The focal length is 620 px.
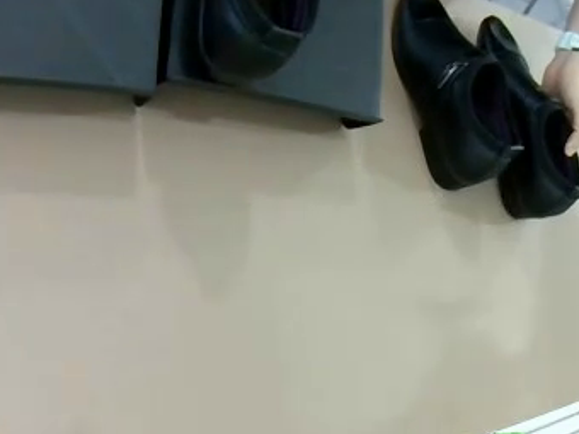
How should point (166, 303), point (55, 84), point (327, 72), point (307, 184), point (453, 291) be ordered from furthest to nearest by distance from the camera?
point (453, 291), point (307, 184), point (327, 72), point (166, 303), point (55, 84)

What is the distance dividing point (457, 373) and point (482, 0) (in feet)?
1.828

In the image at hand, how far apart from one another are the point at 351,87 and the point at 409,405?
31.2cm

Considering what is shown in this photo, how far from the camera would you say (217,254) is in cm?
51.9

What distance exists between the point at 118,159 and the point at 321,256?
0.206 meters

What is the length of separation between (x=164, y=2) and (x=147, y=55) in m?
0.060

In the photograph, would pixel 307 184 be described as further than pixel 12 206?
Yes

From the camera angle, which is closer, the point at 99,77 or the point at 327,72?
the point at 99,77

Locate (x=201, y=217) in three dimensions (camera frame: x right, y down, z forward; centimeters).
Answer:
(-7.5, -0.1, 52.2)

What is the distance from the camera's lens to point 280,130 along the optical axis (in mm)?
592

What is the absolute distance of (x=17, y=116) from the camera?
0.461 metres

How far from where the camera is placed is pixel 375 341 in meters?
0.579

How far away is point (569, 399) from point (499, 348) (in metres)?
0.153

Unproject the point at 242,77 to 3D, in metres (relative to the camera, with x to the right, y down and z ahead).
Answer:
(-0.036, -0.107, 0.465)

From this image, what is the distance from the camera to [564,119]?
712 mm

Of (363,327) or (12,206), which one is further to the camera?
(363,327)

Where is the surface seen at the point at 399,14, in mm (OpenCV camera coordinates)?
(132, -251, 725)

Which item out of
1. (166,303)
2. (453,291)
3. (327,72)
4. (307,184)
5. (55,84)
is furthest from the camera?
(453,291)

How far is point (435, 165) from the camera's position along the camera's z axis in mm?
680

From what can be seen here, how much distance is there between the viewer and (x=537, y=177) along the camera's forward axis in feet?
2.250

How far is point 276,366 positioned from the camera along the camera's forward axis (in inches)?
20.34

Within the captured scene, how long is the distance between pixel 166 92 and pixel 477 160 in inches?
12.98

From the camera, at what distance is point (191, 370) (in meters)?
0.477
